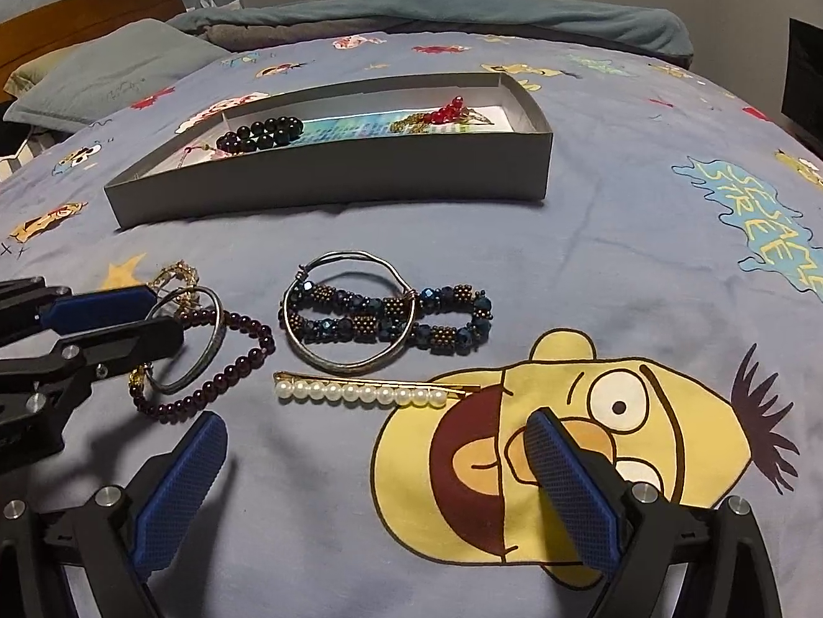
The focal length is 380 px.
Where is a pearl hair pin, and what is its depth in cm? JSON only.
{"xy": [289, 385], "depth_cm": 12.7}
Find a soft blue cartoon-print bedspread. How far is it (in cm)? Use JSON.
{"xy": [692, 261], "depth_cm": 13.5}
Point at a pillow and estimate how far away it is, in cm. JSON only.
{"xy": [140, 59], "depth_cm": 79.8}
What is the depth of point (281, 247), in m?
0.181
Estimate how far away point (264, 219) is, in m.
0.203
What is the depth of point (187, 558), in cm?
9.4
